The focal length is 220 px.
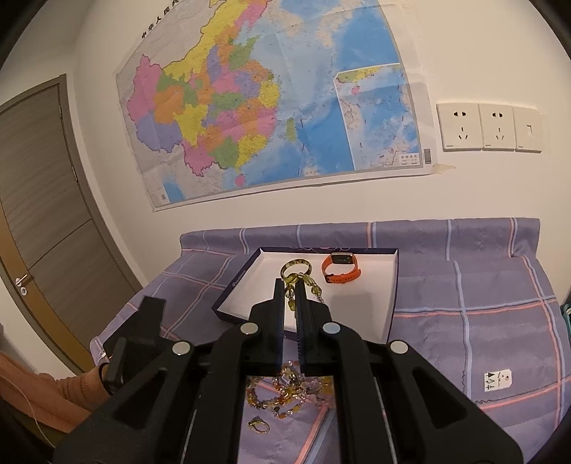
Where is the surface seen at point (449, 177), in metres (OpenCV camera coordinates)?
(0.305, -0.099, 0.322)

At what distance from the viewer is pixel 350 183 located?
0.423 metres

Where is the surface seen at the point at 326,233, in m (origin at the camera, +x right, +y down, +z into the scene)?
(0.084, 0.009, 0.480)

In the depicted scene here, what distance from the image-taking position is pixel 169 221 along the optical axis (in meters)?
0.787

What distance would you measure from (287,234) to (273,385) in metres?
0.350

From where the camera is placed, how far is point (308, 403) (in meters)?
0.204

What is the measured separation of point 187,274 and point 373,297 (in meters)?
0.469

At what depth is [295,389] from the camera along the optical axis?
222 mm

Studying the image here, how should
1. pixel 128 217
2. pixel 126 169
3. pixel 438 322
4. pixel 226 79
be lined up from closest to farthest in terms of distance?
pixel 438 322 < pixel 226 79 < pixel 126 169 < pixel 128 217

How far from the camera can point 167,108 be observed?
0.503m

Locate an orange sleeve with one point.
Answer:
(36, 386)

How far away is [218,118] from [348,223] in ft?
1.283

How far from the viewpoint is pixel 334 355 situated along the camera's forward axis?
0.065 meters

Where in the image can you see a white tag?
(498, 380)

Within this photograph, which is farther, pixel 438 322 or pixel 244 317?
pixel 244 317

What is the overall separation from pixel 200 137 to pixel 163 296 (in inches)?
16.84

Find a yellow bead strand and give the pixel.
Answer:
(290, 288)

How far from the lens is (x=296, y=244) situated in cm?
52.4

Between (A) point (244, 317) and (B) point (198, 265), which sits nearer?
(A) point (244, 317)

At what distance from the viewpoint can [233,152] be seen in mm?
494
